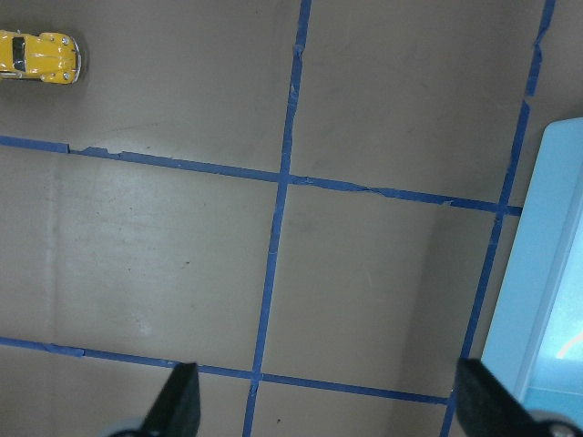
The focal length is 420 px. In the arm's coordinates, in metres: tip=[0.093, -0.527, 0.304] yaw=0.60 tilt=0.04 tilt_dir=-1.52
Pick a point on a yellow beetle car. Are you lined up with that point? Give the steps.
Yellow beetle car: at (47, 56)
Where the gripper would land: (311, 229)
Gap right in the picture ≈ -0.252 m
Gap up in the picture ≈ 0.182 m
Picture right, in the arm's axes = (cos(yaw), sin(yaw)) = (cos(0.60), sin(0.60)) = (0.825, 0.565)
Picture up, in the arm's axes = (-sin(yaw), cos(yaw)) = (-0.565, 0.825)
Move = gap right × picture right + gap up × picture up = -0.252 × (0.825, 0.565) + 0.182 × (-0.565, 0.825) = (-0.311, 0.008) m
New position = tip + move = (0.093, -0.527) + (-0.311, 0.008) = (-0.218, -0.519) m
Distance to move = √((-0.311)² + 0.008²) = 0.311 m
Lined up (within 0.02 m)? 0.311 ≥ 0.02, so no
